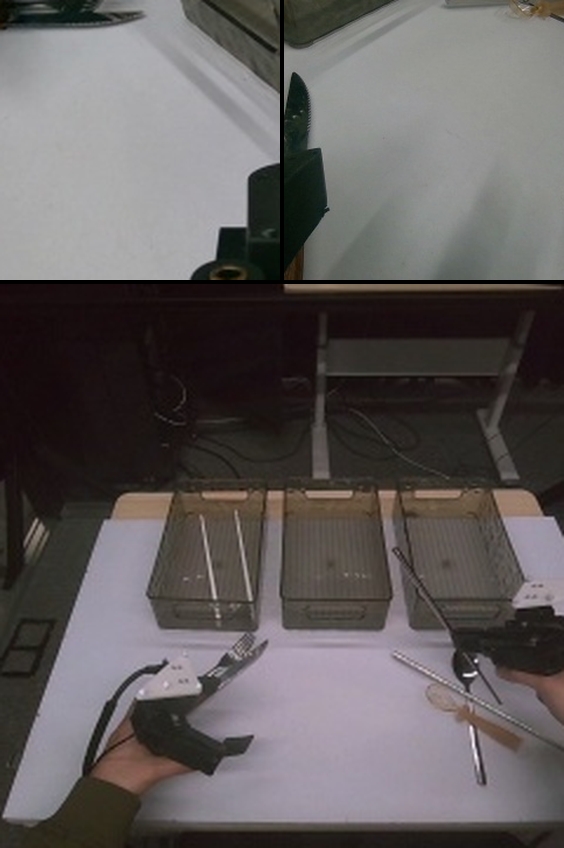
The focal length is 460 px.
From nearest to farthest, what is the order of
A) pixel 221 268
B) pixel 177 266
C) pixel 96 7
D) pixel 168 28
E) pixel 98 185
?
pixel 221 268 → pixel 177 266 → pixel 98 185 → pixel 168 28 → pixel 96 7

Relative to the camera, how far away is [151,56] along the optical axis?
307mm

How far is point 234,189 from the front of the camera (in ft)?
0.717

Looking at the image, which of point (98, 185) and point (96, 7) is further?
point (96, 7)

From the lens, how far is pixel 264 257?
70mm

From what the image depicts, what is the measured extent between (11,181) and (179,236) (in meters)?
0.106

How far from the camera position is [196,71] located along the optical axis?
0.283 m

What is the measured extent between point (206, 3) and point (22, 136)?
133mm

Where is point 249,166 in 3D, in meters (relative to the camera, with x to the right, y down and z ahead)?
(0.054, 0.013, 0.224)

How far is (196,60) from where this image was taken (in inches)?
11.42

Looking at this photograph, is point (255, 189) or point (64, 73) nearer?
point (255, 189)

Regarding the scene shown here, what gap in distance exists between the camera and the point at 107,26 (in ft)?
1.128

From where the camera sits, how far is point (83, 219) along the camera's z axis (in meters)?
0.237

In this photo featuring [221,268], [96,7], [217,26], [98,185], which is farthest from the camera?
[96,7]

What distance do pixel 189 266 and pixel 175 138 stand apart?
0.251ft

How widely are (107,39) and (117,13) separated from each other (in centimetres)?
2.5

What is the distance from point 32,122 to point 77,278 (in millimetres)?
116

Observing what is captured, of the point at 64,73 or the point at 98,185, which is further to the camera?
the point at 64,73

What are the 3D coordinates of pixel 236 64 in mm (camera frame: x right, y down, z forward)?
(58, -46, 276)

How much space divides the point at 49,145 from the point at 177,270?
0.380 ft

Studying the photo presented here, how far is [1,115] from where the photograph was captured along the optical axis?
313 millimetres

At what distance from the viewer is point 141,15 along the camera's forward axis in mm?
337

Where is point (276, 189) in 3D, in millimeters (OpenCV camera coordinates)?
(26, 10, 86)
